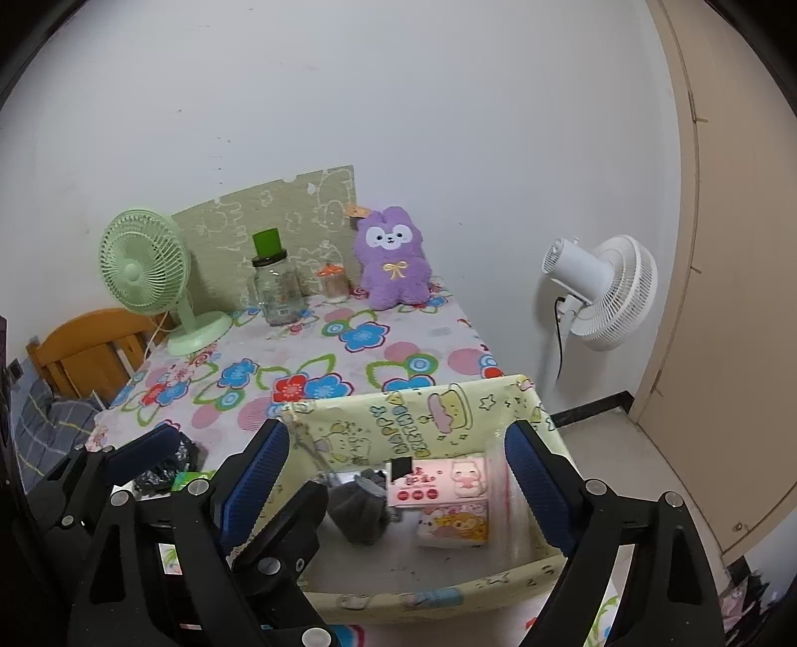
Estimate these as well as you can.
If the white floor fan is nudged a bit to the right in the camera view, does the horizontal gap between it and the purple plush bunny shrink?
No.

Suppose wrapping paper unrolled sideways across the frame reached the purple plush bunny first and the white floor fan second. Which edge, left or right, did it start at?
Left.

